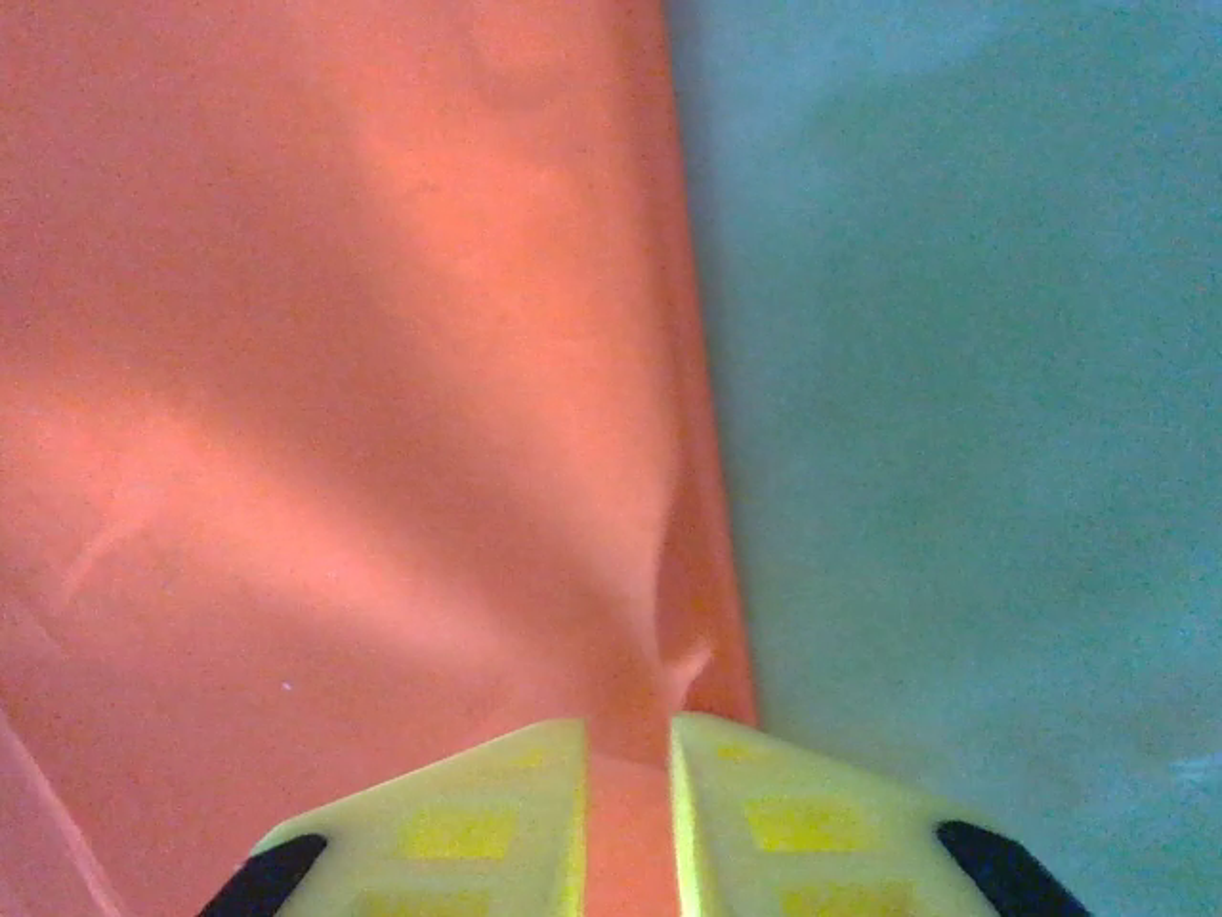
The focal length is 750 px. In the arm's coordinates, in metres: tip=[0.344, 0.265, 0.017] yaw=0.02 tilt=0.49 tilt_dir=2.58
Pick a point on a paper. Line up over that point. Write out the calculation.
Paper: at (344, 383)
Spot straight below the gripper: (649, 726)
Offset right in the picture ≈ -0.044 m
Offset up in the picture ≈ 0.046 m
Picture right, in the arm's axes = (cos(yaw), sin(yaw)) = (cos(0.02), sin(0.02)) = (1.000, 0.020)
Picture up, in the arm's axes = (-sin(yaw), cos(yaw)) = (-0.020, 1.000)
Move = offset right × picture right + offset up × picture up = -0.044 × (1.000, 0.020) + 0.046 × (-0.020, 1.000) = (-0.045, 0.045) m
Target = tip + move = (0.344, 0.265) + (-0.045, 0.045) = (0.299, 0.310) m
Length of the move = √((-0.045)² + 0.045²) = 0.064 m
Lined up already (within 0.02 m)? 0.064 ≥ 0.02, so no
